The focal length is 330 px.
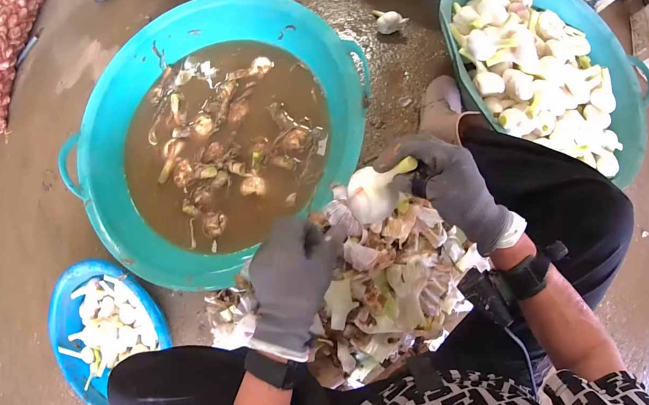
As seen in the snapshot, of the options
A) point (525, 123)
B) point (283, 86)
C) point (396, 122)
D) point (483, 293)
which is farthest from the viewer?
point (396, 122)

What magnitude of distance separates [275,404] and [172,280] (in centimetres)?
32.0

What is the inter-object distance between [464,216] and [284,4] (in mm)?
507

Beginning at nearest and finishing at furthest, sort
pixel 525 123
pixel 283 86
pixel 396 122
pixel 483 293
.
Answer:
pixel 483 293 → pixel 525 123 → pixel 283 86 → pixel 396 122

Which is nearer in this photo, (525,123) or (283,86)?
(525,123)

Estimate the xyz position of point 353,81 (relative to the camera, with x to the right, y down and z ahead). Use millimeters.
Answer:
(45, -192, 492)

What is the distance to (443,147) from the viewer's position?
0.279 meters

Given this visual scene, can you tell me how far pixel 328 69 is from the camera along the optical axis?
54.6cm

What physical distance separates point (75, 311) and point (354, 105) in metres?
0.781

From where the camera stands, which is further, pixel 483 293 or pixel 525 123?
pixel 525 123

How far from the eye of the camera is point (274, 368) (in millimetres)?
262

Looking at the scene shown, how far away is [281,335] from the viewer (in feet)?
0.924

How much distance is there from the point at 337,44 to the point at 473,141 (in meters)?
0.269

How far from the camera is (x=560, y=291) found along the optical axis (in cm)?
24.5

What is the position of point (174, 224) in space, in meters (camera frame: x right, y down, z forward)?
(-0.286, 0.037, 0.583)

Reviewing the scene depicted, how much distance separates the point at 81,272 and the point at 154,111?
0.386 metres

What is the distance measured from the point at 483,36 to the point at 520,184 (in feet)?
0.900

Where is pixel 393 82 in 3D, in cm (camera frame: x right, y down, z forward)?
(15.2, -27.0, 68.4)

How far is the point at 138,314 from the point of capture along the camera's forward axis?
61.2 centimetres

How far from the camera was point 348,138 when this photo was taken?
505 mm

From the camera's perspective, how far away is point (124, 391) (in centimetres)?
30.0

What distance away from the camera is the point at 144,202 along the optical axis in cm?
60.1
